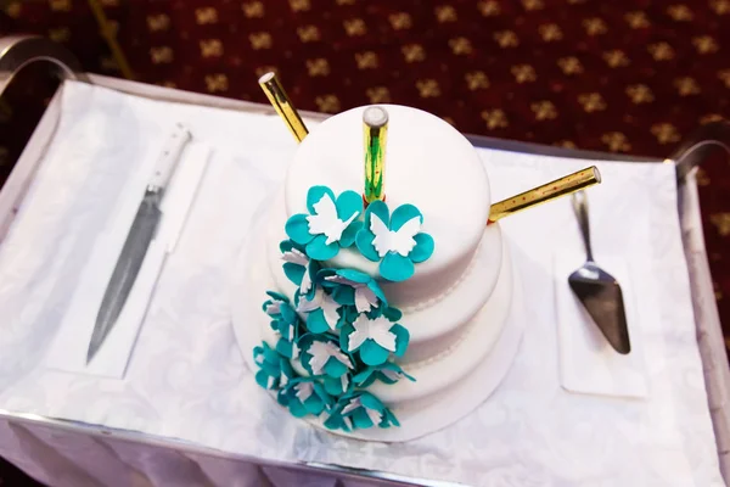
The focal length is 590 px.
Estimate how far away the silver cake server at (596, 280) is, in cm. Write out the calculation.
Opposite edges: (571, 198), (629, 351)
Real span parallel to the image plane ≈ 22.4 cm
Span in the image = √((629 − 571)² + (351 − 198)²) = 164 px
Distance = focal length × real span / span in the image = 590 × 22.4 / 164 = 80.6 cm
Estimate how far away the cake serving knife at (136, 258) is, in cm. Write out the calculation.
Opposite edges: (184, 126), (91, 360)
Real span parallel to the image plane ≈ 35.8 cm
Span in the image = √((184 − 91)² + (360 − 126)²) = 252 px
Distance = focal length × real span / span in the image = 590 × 35.8 / 252 = 83.8 cm
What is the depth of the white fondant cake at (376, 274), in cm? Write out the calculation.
Opposite edges: (376, 105), (376, 440)
Real span parallel to the image plane ≈ 33.4 cm
Span in the image = 440 − 105 = 335 px
Distance = focal length × real span / span in the image = 590 × 33.4 / 335 = 58.8 cm
